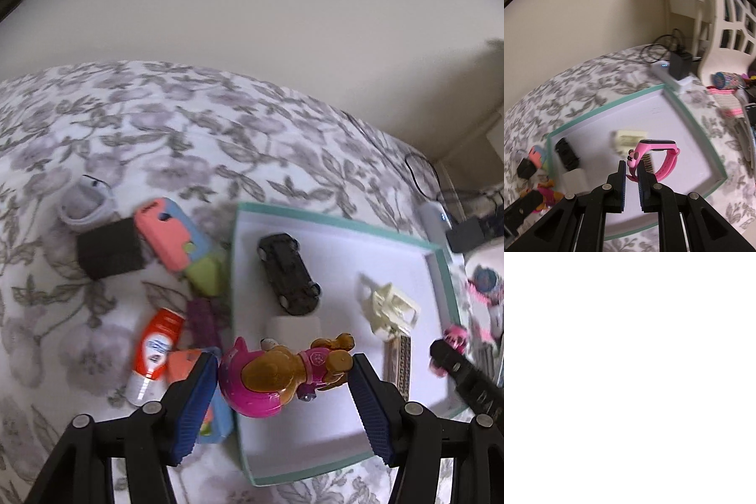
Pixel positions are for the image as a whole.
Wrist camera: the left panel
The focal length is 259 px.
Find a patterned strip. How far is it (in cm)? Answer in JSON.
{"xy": [403, 363], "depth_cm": 23.5}
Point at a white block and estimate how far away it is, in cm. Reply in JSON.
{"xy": [294, 330], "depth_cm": 19.3}
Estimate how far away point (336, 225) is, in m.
0.26
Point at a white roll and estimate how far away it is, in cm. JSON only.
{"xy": [82, 202], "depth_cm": 18.4}
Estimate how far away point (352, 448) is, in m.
0.20
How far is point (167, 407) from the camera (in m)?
0.07
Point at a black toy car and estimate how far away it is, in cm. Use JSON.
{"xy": [290, 273], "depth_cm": 21.1}
